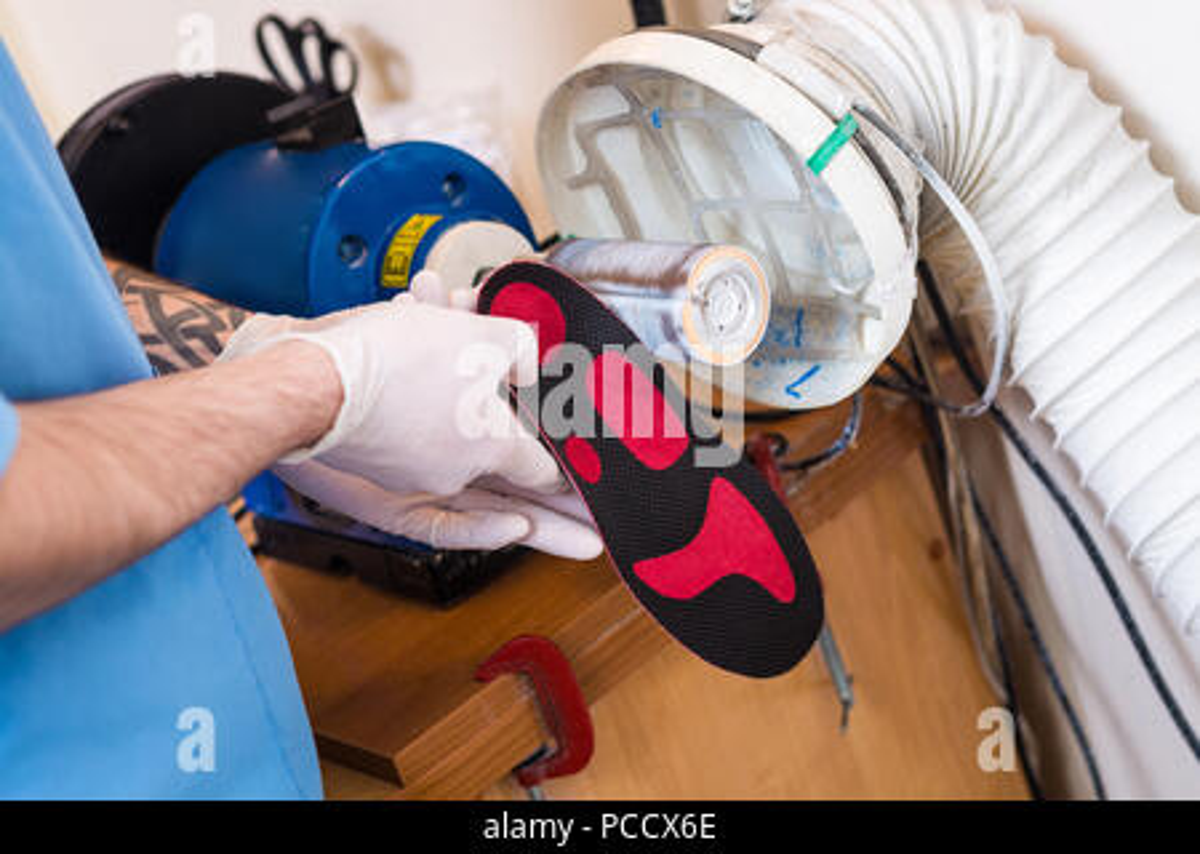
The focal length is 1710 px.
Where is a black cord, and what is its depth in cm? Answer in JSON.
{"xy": [996, 620], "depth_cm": 126.7}
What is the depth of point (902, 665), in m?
1.208
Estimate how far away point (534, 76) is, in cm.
139.9
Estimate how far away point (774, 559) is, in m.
0.909
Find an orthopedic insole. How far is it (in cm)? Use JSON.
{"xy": [662, 481], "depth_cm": 87.9}
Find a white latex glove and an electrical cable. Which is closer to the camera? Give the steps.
White latex glove: pixel (430, 431), depth ≈ 84.4 cm
Electrical cable: pixel (990, 604), depth ≈ 126.1 cm
Comparison: 84.4 < 126.1
Answer: white latex glove
